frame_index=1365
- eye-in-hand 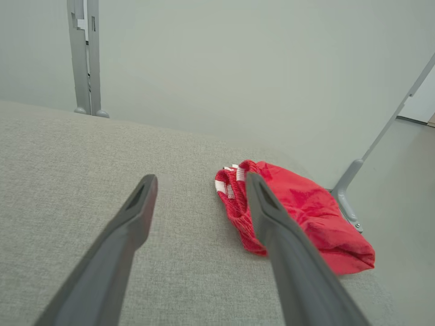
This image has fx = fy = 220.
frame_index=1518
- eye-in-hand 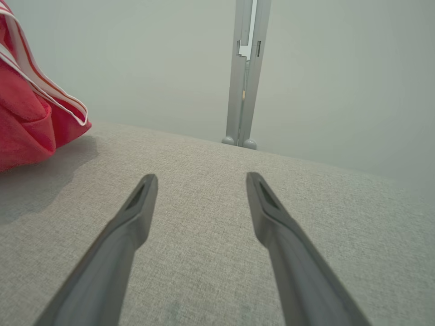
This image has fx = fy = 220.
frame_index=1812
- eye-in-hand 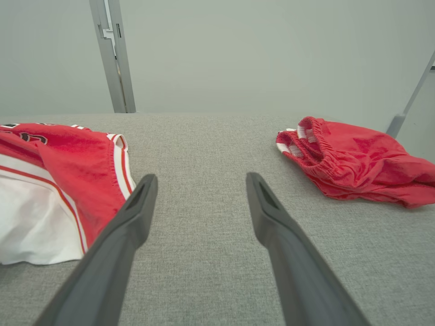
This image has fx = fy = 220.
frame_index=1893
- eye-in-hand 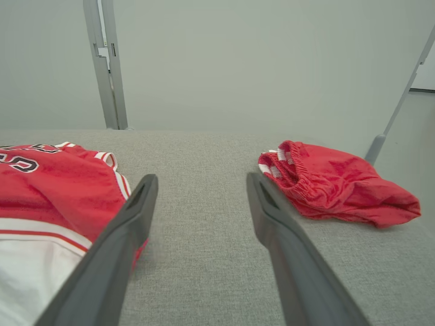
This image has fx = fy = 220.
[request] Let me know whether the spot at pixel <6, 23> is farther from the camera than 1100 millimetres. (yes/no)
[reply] no
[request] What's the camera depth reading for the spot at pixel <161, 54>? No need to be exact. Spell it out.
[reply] six hundred fifty-four millimetres
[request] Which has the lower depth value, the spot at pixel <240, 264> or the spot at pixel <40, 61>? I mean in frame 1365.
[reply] the spot at pixel <240, 264>
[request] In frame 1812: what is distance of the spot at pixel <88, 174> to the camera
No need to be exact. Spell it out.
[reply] one hundred seventy-nine millimetres
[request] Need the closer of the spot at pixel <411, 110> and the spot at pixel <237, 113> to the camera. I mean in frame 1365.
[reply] the spot at pixel <237, 113>
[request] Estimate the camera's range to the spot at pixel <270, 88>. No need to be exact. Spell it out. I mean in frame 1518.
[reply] six hundred millimetres
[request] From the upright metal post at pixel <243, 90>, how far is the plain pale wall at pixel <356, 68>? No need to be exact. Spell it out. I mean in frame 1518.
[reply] two hundred fifty-eight millimetres
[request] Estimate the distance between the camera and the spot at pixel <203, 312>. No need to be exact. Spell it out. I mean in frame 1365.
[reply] one hundred eighty-two millimetres
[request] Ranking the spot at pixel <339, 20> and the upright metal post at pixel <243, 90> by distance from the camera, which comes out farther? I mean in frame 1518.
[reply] the upright metal post at pixel <243, 90>
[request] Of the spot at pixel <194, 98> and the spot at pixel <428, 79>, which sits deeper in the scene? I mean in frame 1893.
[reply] the spot at pixel <428, 79>
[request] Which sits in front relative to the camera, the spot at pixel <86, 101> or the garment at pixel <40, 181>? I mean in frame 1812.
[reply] the garment at pixel <40, 181>
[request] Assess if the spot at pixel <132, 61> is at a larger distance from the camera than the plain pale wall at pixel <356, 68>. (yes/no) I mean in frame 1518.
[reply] yes
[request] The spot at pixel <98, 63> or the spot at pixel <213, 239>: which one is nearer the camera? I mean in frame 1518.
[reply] the spot at pixel <213, 239>
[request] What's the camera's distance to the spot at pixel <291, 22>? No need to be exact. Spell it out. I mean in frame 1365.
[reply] six hundred eight millimetres
